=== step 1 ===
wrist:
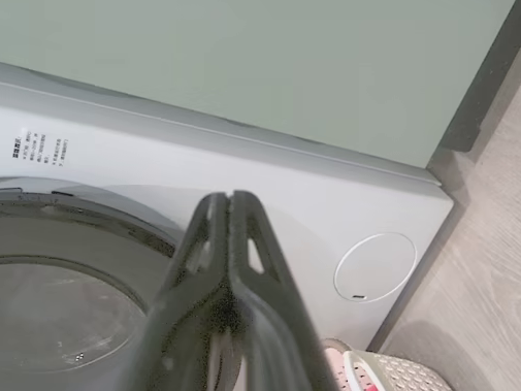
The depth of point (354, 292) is 686 millimetres.
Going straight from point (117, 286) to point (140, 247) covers 80 millimetres.
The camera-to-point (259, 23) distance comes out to 481 millimetres.
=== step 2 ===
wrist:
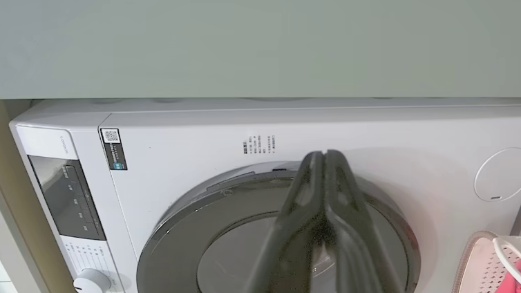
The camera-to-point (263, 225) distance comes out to 578 millimetres.
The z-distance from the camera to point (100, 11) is 458 millimetres.
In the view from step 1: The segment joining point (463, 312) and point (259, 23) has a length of 438 millimetres.
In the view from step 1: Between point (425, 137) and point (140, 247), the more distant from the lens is point (425, 137).
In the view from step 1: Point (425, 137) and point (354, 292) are 226 millimetres apart.
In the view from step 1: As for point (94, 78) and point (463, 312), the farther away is point (463, 312).
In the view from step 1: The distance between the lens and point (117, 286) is 563 millimetres.
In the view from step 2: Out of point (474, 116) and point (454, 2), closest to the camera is point (454, 2).
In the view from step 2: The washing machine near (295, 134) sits 510 millimetres from the camera.
